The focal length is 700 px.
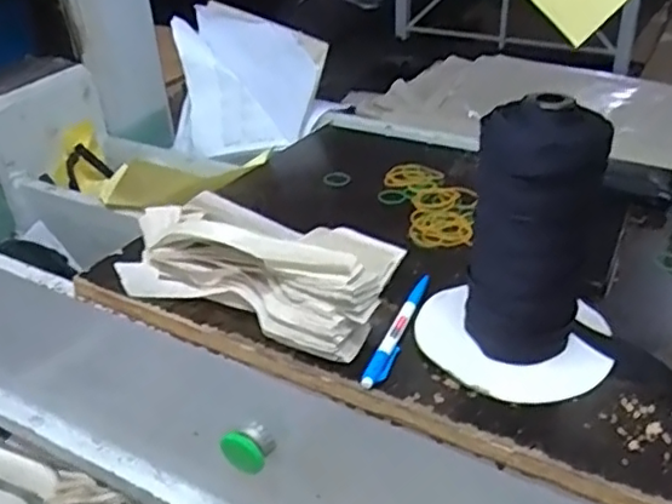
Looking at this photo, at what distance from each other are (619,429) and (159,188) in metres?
0.52

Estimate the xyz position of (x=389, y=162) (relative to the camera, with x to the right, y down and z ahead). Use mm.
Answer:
(58, -98, 770)

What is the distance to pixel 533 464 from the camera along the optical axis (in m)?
0.42

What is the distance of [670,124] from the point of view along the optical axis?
1884 mm

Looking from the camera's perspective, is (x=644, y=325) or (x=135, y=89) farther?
(x=135, y=89)

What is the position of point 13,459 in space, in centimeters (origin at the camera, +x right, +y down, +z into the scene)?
(-36.0, 23.2, 78.5)

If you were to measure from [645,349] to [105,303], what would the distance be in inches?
16.41

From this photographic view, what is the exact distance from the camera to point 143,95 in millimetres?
1043

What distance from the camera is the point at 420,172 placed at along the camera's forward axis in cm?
75.0

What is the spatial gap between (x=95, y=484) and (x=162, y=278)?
294 mm

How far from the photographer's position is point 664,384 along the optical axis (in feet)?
1.51

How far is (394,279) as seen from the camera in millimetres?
563

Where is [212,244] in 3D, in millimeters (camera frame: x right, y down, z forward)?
(-96, -6, 548)

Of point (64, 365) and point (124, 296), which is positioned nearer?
point (124, 296)

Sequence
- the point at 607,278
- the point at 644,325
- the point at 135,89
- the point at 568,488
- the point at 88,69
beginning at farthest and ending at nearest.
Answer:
the point at 135,89 → the point at 88,69 → the point at 607,278 → the point at 644,325 → the point at 568,488

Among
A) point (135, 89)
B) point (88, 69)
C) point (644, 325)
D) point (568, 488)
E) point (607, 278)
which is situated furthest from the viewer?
point (135, 89)

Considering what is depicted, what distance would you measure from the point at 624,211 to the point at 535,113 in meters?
0.28

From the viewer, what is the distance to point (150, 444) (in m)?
0.93

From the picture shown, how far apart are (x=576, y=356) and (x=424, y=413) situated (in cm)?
12.1

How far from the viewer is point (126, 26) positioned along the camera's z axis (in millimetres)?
940

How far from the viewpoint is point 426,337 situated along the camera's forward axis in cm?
50.9

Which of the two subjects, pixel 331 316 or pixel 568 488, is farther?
pixel 331 316

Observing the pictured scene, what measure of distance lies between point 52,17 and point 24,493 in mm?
579
